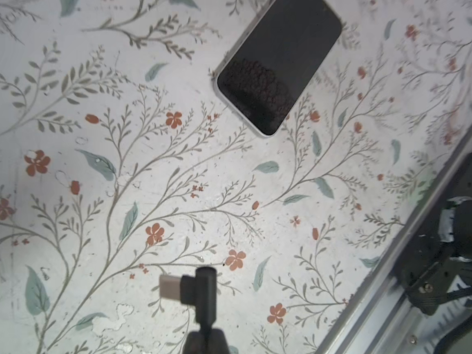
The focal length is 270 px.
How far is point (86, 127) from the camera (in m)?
0.198
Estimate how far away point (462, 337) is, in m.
0.314
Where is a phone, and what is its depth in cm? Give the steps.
Pixel: (281, 50)
Edges: (247, 29), (311, 78)
Span in pixels = √((311 - 247)² + (78 - 29)²) = 81 px
True span ≈ 7.1 cm
Distance = focal length · true span / span in pixels = 270 · 7.1 / 81 = 23.7 cm
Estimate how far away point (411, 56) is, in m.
0.307
